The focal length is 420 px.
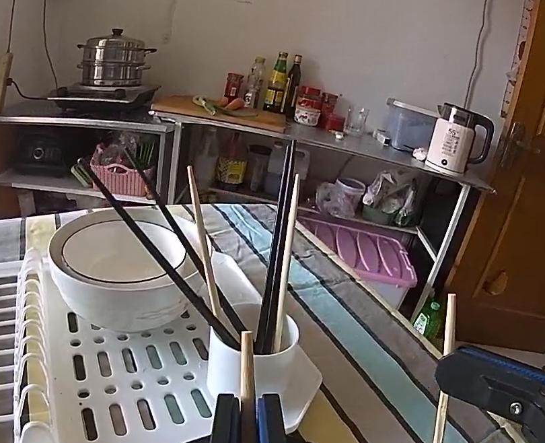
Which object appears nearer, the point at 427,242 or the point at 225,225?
the point at 225,225

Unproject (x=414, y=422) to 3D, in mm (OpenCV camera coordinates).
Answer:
(134, 179, 332)

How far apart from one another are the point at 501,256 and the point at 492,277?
10.3 centimetres

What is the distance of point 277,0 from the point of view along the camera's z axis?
1547mm

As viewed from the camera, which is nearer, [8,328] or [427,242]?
[8,328]

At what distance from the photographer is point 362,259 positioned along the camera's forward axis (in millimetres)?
1503

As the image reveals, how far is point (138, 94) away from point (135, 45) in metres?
0.217

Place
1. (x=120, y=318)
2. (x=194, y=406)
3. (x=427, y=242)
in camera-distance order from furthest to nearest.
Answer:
(x=427, y=242), (x=120, y=318), (x=194, y=406)

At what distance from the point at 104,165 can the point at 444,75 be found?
141.7cm

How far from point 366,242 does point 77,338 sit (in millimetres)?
1411

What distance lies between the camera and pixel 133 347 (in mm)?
346

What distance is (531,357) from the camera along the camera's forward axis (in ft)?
5.584

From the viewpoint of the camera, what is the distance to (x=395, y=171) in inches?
60.32

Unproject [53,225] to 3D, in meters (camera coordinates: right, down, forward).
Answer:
(-0.307, -0.005, 0.527)

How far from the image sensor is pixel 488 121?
1.257 meters

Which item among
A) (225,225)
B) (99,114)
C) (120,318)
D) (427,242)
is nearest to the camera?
(120,318)

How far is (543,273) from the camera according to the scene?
5.146ft

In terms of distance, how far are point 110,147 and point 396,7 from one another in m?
1.264

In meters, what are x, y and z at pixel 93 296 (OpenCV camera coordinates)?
(-0.142, 0.056, 0.304)

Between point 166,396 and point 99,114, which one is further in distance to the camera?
point 99,114

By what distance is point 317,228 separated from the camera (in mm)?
1660

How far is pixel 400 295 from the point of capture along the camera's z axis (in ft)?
4.740

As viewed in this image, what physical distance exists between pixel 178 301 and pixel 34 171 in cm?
140.8
